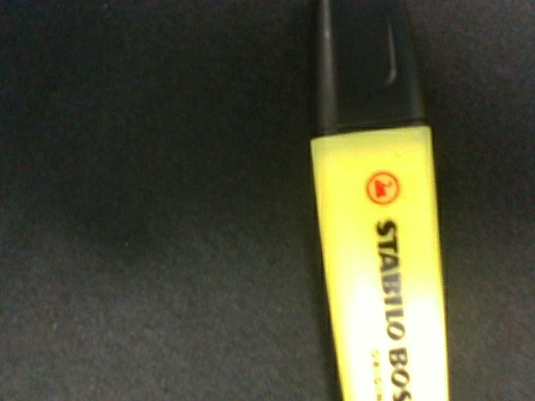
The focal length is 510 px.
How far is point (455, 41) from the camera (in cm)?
12.5
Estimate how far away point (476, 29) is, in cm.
12.4
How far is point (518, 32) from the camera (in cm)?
12.4
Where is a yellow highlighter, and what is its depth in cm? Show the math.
Pixel: (372, 148)
Endpoints: (317, 205), (435, 196)
Size in the image = √((435 - 317)² + (205 - 196)²) = 118 px
True size ≈ 2.6 cm
Distance = focal length × true size / size in the image = 510 × 2.6 / 118 = 11.2 cm
